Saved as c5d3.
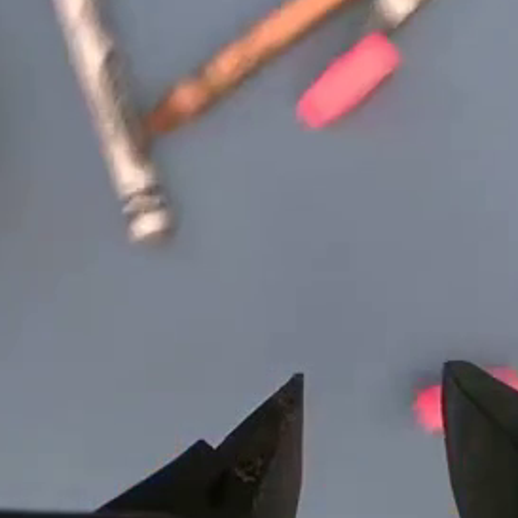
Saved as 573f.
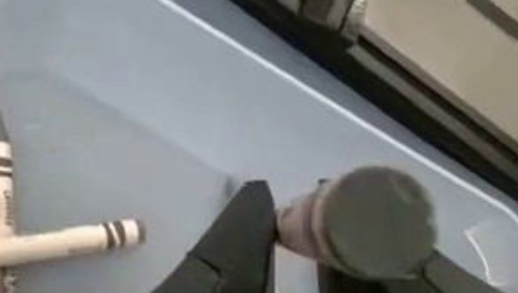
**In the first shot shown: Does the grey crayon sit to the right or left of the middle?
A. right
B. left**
B

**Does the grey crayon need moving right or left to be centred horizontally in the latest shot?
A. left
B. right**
A

